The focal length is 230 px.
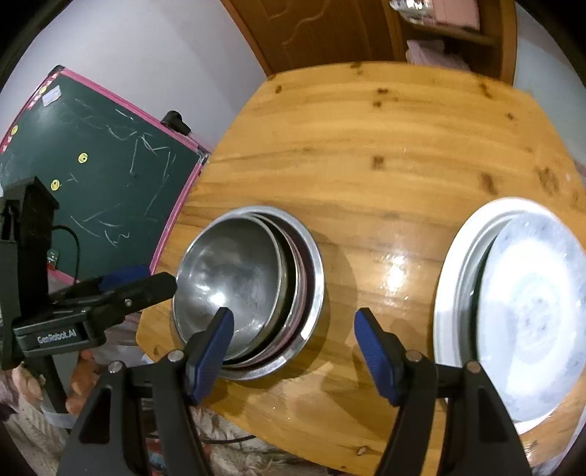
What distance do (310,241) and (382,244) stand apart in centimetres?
7.6

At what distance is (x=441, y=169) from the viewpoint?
0.655 ft

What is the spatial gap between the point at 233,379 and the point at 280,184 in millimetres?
223

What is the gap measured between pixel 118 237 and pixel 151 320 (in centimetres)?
33.5

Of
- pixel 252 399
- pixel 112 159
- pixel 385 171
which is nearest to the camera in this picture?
pixel 252 399

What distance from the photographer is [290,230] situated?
0.174 metres

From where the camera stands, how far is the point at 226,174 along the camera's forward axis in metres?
0.323

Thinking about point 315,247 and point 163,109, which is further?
point 163,109

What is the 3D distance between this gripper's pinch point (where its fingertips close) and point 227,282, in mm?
66

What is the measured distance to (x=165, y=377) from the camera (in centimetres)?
6.0

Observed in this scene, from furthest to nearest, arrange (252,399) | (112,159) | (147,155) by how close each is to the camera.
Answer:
(147,155), (112,159), (252,399)

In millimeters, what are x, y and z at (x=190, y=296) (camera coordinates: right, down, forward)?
(-87, 37, 173)

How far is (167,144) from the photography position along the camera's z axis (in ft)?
1.715

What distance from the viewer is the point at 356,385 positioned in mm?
159

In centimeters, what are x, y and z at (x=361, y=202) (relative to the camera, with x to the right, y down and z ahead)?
(7.0, -5.1, 22.1)

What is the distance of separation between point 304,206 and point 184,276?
0.145 m

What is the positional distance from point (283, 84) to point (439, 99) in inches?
12.94

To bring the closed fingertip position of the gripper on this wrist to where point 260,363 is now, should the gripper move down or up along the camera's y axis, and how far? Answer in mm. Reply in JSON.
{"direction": "down", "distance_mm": 41}

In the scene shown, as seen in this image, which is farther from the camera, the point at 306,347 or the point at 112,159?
the point at 112,159

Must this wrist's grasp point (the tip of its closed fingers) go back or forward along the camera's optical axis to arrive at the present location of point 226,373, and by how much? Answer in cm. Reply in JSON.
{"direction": "forward", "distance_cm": 2.1}

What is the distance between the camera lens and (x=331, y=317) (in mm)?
190

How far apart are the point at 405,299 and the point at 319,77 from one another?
1.483 ft

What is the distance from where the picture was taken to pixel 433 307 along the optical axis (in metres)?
0.159

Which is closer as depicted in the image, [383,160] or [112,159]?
[383,160]

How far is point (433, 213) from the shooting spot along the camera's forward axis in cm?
18.8

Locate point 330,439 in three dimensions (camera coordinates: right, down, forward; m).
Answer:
(0.032, 0.165, 0.145)

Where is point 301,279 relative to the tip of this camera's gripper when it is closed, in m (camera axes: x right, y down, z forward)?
(0.004, -0.019, 0.017)
